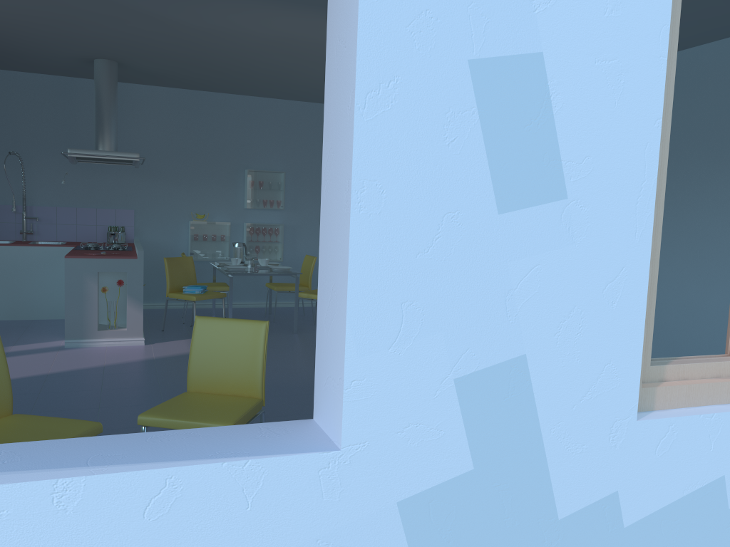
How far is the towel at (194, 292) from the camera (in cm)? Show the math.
Endpoints: (183, 291), (206, 291)
Physical size: about 22.2 cm
Size in the image = 206 - 183 = 23 px
Focal length: about 630 px
Distance = focal length * physical size / size in the image = 630 * 22.2 / 23 = 608.1 cm
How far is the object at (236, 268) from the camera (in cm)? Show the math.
Endpoints: (223, 267), (249, 268)
Physical size: about 25.7 cm
Size in the image = sqrt((249 - 223)^2 + (268 - 267)^2) = 26 px
Distance = focal length * physical size / size in the image = 630 * 25.7 / 26 = 622.7 cm
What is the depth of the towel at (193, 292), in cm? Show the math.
Endpoints: (183, 291), (206, 291)
Physical size: about 21.6 cm
Size in the image = 206 - 183 = 23 px
Distance = focal length * physical size / size in the image = 630 * 21.6 / 23 = 591.7 cm
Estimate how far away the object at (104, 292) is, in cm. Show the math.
Endpoints: (106, 286), (109, 328)
Physical size: about 35.5 cm
Size in the image = sqrt((109 - 106)^2 + (328 - 286)^2) = 42 px
Distance = focal length * physical size / size in the image = 630 * 35.5 / 42 = 532.5 cm
